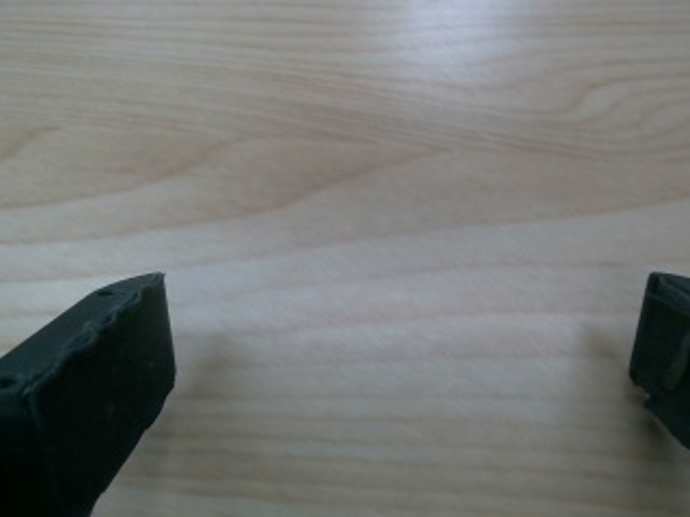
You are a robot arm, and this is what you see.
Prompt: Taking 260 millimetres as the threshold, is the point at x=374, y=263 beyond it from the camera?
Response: No

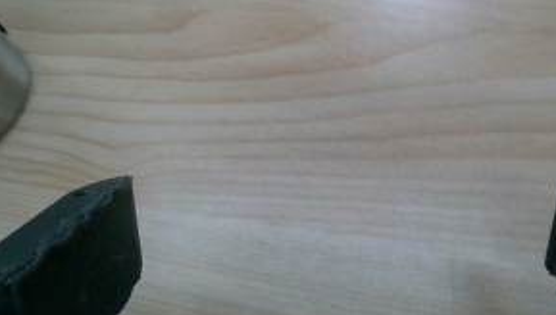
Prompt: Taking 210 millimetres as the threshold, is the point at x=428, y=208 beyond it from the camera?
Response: No

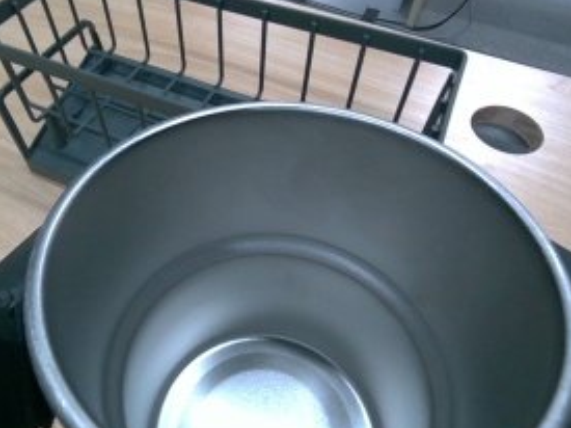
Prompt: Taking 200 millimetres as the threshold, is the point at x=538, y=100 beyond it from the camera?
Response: Yes

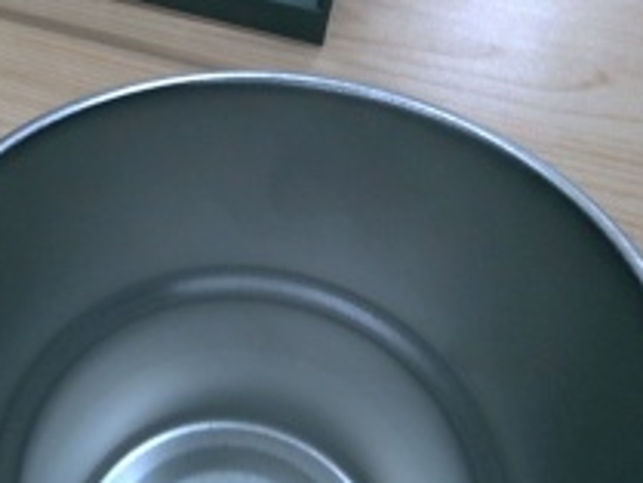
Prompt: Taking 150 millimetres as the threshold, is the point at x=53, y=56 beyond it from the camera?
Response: Yes

